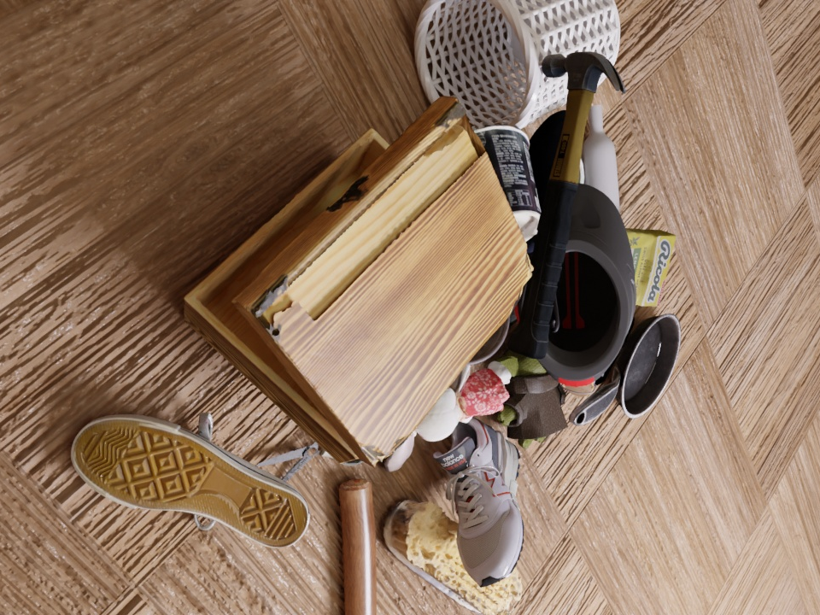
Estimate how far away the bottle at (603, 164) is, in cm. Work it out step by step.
Edges: (598, 104), (608, 198)
Real size across the view ~ 14.7 cm
Size in the image = sqrt((608 - 598)**2 + (198 - 104)**2) = 95 px
Focal length ~ 780 px
Depth = focal length * real size / size in the image = 780 * 14.7 / 95 = 120.7 cm
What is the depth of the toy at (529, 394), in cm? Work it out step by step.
Edges: (525, 356), (525, 447)
Real size across the view ~ 13.1 cm
Size in the image = 447 - 356 = 91 px
Depth = focal length * real size / size in the image = 780 * 13.1 / 91 = 112.3 cm
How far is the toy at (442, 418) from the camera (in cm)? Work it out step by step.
Edges: (384, 462), (507, 390)
Real size across the view ~ 17.9 cm
Size in the image = sqrt((507 - 384)**2 + (462 - 390)**2) = 143 px
Depth = focal length * real size / size in the image = 780 * 17.9 / 143 = 97.6 cm
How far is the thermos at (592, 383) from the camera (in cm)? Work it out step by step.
Edges: (559, 382), (633, 318)
Real size across the view ~ 14.8 cm
Size in the image = sqrt((633 - 559)**2 + (382 - 318)**2) = 98 px
Depth = focal length * real size / size in the image = 780 * 14.8 / 98 = 117.8 cm
